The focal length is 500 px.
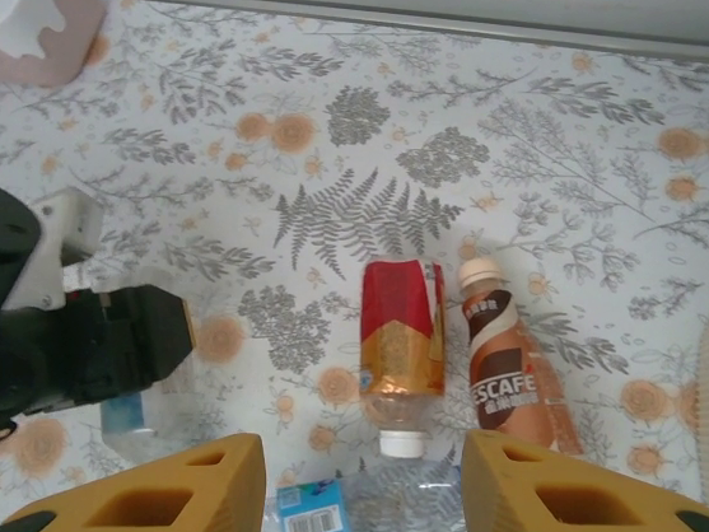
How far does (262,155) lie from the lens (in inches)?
18.04

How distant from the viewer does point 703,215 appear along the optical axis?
0.37 m

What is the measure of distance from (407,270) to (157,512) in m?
0.27

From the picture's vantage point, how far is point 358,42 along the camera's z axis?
47.7 cm

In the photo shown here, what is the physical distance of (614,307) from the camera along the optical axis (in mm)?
359

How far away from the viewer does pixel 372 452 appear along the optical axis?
1.183 feet

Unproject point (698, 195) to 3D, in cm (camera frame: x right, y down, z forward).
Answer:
(25.9, -5.3, 37.2)

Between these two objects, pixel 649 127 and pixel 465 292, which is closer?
pixel 465 292

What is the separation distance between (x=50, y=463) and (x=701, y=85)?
0.61m

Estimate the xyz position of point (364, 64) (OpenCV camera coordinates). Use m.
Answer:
(0.010, -0.187, 0.468)

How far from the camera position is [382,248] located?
0.41 meters

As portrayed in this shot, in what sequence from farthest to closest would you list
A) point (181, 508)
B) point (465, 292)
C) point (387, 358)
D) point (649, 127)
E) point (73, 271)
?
1. point (73, 271)
2. point (649, 127)
3. point (465, 292)
4. point (387, 358)
5. point (181, 508)

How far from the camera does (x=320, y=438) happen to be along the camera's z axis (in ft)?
1.22

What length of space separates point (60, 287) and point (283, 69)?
0.987 feet

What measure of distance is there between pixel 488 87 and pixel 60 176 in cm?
41.6

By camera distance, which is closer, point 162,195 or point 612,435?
point 612,435

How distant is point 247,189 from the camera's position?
45.0cm
